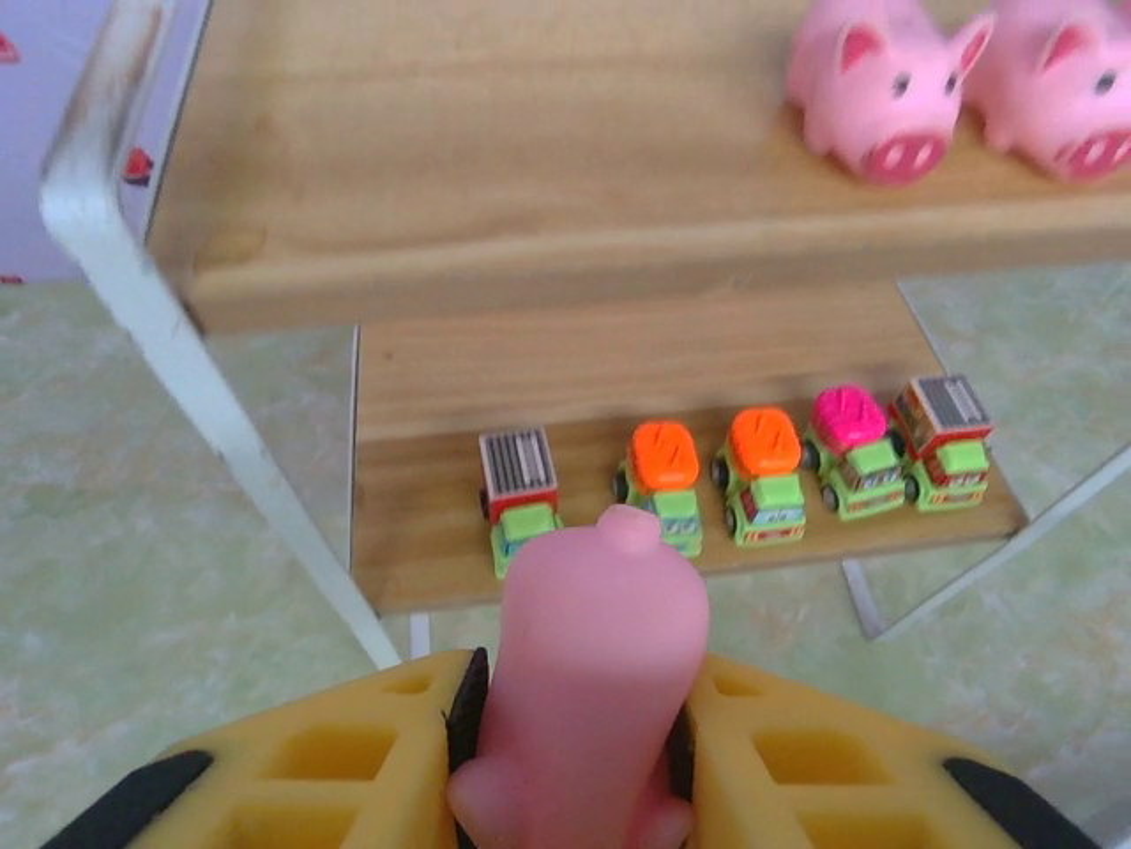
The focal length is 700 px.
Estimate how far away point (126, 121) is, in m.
0.116
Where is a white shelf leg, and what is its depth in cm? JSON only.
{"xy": [80, 204], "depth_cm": 10.7}
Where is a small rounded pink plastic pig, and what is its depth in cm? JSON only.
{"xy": [607, 618], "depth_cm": 6.9}
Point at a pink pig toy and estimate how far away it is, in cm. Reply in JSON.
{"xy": [877, 75], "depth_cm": 14.0}
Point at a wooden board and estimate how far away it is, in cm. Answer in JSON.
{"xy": [386, 158], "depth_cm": 15.1}
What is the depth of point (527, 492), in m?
0.261
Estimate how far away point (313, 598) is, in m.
0.435
